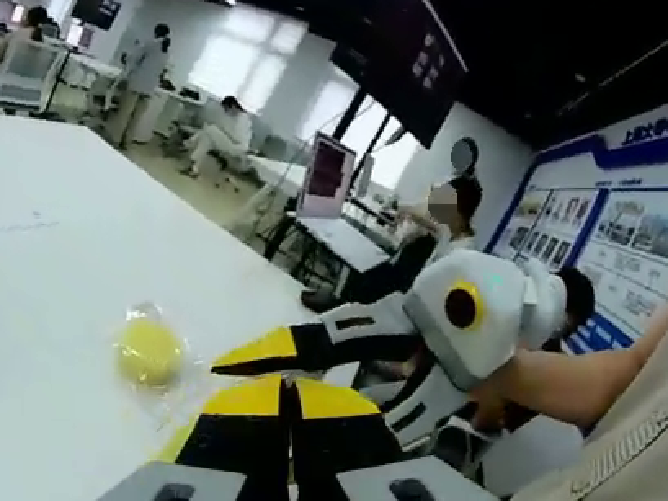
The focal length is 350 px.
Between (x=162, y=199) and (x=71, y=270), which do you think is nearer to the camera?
(x=71, y=270)

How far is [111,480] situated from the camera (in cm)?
21.6

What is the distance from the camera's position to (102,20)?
240.7cm

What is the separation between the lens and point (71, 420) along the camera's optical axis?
0.24 meters

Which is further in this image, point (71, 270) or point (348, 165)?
point (348, 165)

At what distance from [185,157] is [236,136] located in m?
0.86

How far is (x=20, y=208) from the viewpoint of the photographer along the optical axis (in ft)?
1.38

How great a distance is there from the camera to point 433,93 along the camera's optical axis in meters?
1.04

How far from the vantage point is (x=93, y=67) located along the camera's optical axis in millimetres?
2610

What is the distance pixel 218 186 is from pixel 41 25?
9.101 feet

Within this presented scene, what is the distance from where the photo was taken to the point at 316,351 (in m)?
0.19

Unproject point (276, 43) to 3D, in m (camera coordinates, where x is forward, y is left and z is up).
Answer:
(4.635, 0.814, 3.209)

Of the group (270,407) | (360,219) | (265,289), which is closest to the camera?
(270,407)

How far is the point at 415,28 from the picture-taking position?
32.37 inches

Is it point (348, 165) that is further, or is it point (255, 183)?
point (255, 183)

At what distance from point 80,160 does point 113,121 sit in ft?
10.70

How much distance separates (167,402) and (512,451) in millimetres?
2068

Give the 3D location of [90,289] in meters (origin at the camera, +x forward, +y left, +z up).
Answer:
(0.409, 0.347, -0.066)

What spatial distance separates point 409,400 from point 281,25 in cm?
574.2

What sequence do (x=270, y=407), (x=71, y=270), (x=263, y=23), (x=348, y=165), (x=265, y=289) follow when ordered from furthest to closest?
(x=263, y=23)
(x=348, y=165)
(x=265, y=289)
(x=71, y=270)
(x=270, y=407)

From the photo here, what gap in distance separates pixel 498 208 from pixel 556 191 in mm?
1463

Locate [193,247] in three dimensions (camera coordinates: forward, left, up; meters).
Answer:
(0.716, 0.306, 0.004)

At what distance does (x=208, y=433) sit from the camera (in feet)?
0.23
